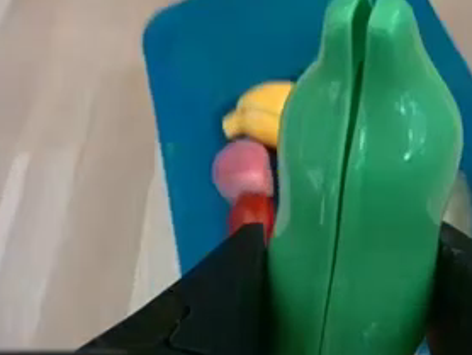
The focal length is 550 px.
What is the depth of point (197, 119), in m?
0.275
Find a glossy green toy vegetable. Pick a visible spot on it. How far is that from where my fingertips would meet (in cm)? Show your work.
Where the fingertips would meet: pixel (346, 252), depth ≈ 11.0 cm
Glossy green toy vegetable: pixel (370, 138), depth ≈ 7.6 cm
Ahead = object depth − fingertip depth = 7.6 − 11.0 = -3.4 cm
Right of the fingertips ≈ 0.0 cm
Down from the fingertips ≈ -2.2 cm
Straight-line distance = √(ahead² + right² + down²) = √((-3.4)² + 0.0² + (-2.2)²) = 4.0 cm
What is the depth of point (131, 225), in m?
0.285
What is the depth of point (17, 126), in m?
0.340
